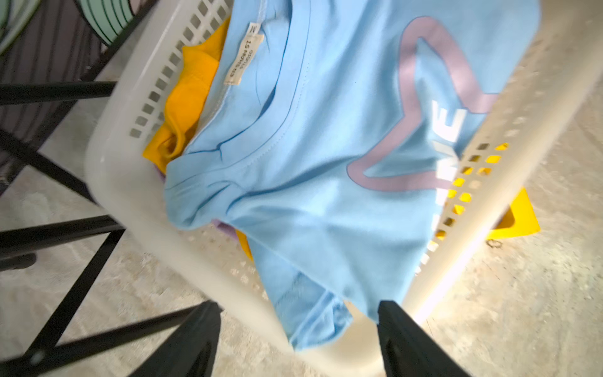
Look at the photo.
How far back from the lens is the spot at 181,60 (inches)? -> 6.9 inches
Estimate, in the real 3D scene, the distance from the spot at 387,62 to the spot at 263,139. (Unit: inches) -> 4.4 inches
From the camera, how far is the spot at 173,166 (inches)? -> 6.0 inches
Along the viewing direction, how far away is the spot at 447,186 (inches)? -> 5.9 inches
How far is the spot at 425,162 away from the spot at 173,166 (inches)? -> 7.2 inches
